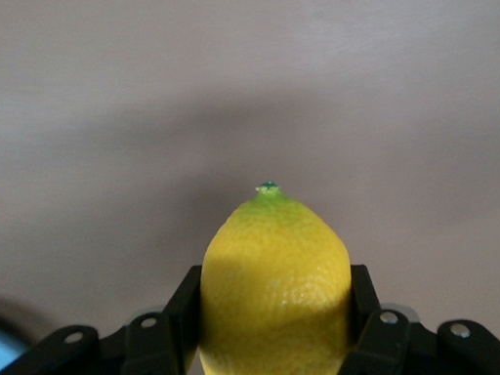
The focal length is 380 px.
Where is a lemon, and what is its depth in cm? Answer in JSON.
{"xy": [276, 282], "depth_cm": 11.6}
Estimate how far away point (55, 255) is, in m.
0.304
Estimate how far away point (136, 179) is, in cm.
29.4
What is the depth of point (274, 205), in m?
0.143
